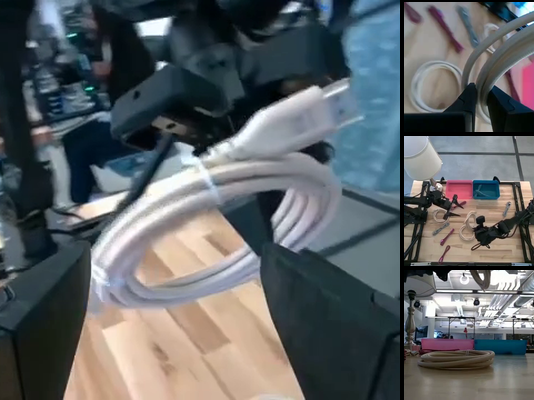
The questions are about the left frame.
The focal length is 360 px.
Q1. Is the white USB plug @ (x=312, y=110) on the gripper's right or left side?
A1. Right

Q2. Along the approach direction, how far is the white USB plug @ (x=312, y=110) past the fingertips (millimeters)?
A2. 56 mm

